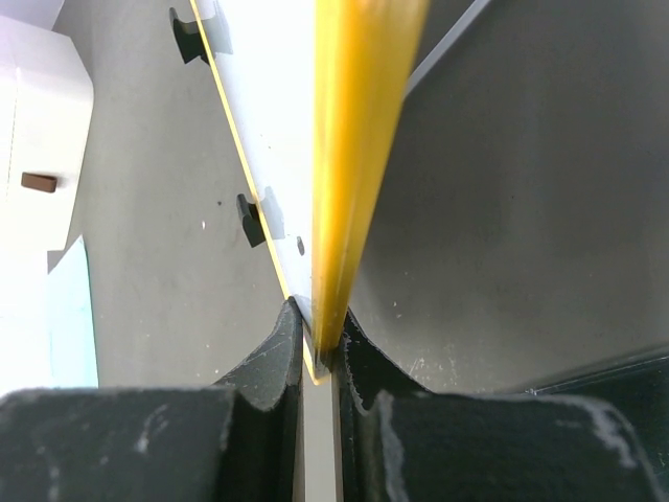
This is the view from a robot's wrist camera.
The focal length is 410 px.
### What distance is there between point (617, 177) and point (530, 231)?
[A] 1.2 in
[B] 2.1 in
A

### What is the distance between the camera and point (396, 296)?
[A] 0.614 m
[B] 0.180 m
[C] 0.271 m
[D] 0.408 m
B

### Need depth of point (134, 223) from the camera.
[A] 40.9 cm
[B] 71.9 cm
A

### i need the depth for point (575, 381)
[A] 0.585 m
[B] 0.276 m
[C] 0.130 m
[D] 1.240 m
C

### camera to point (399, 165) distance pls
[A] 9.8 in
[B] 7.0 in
B

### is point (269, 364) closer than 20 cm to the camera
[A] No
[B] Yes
B

